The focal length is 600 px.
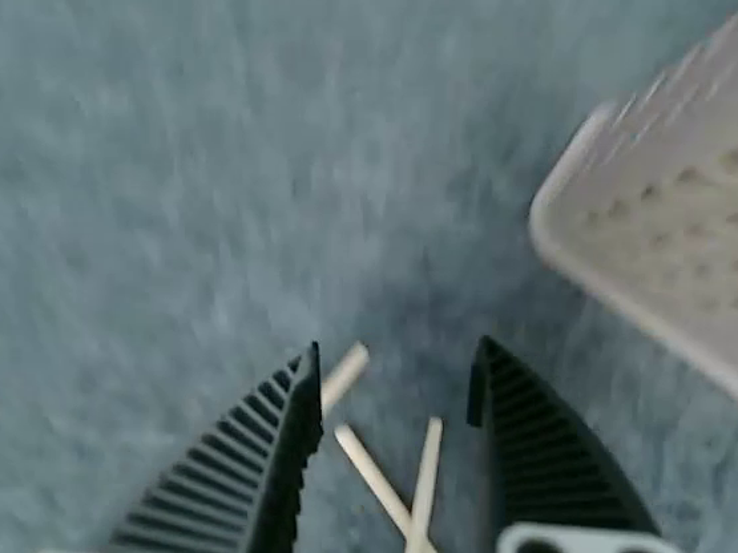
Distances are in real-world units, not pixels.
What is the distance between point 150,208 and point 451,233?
0.342 ft

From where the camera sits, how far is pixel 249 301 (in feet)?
0.67

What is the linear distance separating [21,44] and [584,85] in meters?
0.21

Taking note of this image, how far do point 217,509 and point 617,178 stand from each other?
5.52 inches

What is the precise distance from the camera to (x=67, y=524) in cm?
18.1

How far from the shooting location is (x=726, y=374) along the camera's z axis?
0.712 ft

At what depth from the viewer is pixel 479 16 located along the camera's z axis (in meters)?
0.24

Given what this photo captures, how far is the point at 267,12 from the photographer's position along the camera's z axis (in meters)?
0.23

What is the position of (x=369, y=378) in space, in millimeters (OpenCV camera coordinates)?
(0, 35, 203)

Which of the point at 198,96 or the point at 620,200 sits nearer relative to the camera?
the point at 620,200

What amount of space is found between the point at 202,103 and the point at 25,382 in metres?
0.11

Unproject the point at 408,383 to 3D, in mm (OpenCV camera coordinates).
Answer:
(14, 37, 204)

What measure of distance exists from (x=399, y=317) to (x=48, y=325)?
0.11 meters

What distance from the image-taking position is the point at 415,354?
0.679 ft

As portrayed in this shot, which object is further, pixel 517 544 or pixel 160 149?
pixel 160 149

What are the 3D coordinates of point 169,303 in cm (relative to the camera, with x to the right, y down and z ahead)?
(-6.5, 0.9, 19.8)

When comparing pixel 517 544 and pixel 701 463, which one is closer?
pixel 517 544

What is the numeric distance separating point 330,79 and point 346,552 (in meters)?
0.17

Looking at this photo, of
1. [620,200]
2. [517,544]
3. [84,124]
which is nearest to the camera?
[517,544]

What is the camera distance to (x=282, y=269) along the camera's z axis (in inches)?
8.13

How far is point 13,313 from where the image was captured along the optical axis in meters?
0.19

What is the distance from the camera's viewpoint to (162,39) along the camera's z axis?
21.9cm

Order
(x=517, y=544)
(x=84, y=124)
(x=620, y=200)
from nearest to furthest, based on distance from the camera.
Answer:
(x=517, y=544) → (x=620, y=200) → (x=84, y=124)
